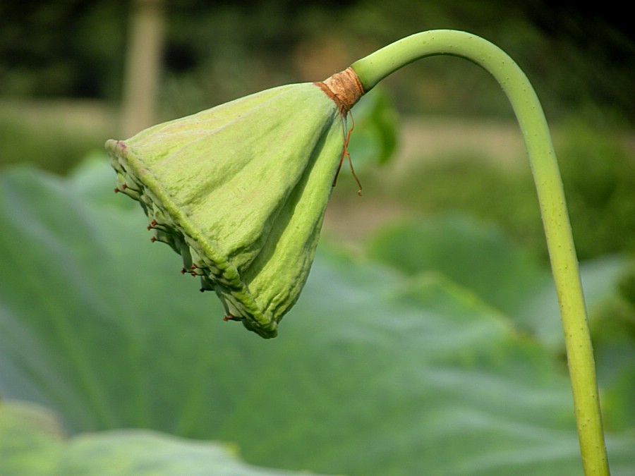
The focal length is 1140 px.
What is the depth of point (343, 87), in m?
0.42
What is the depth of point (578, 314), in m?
0.42
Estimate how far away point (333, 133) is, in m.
0.42
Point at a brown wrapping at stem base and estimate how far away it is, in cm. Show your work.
Position in the image: (343, 89)
Edge pixels: (331, 76), (355, 102)
Span in pixels = sqrt((355 - 331)^2 + (102 - 76)^2) = 35 px
True span ≈ 1.3 cm
Depth = focal length * true span / span in pixels = 1140 * 1.3 / 35 = 42.3 cm
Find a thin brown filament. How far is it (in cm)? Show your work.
Position in the image: (346, 151)
Edge pixels: (345, 113), (357, 194)
Span in pixels = sqrt((357 - 345)^2 + (194 - 113)^2) = 82 px
True span ≈ 3.1 cm
Depth = focal length * true span / span in pixels = 1140 * 3.1 / 82 = 43.1 cm
